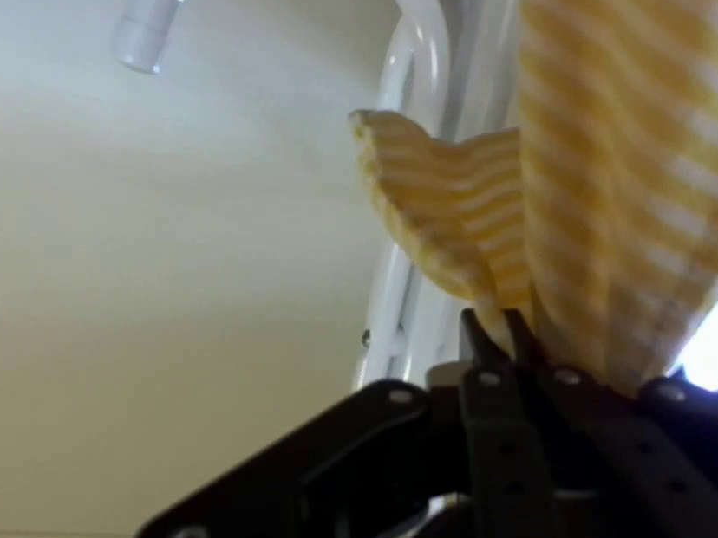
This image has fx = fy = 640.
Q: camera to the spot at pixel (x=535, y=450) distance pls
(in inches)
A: ~3.8 inches
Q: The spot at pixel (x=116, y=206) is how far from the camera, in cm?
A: ~130.4 centimetres
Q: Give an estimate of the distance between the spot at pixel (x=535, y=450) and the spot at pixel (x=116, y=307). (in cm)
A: ~133.3 centimetres
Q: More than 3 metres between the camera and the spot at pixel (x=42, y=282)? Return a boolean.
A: false
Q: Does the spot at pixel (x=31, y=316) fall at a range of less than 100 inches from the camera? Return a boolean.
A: true
